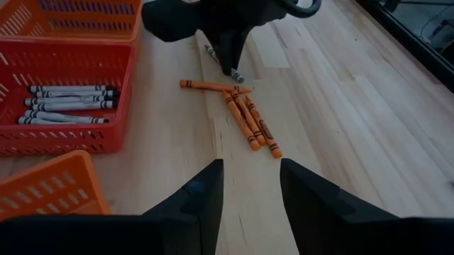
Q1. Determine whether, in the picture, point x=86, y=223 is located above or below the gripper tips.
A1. Below

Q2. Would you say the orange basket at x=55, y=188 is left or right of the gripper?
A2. left

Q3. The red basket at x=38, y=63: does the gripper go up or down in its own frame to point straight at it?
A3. up

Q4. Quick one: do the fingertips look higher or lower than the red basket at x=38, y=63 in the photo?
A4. Lower

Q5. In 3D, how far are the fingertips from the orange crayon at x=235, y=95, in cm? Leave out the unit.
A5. 18.8

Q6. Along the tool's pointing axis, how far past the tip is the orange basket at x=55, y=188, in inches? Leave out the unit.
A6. 1.8

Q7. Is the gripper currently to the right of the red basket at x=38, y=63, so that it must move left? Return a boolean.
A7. True

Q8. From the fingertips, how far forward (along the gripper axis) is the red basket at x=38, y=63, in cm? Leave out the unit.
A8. 15.8

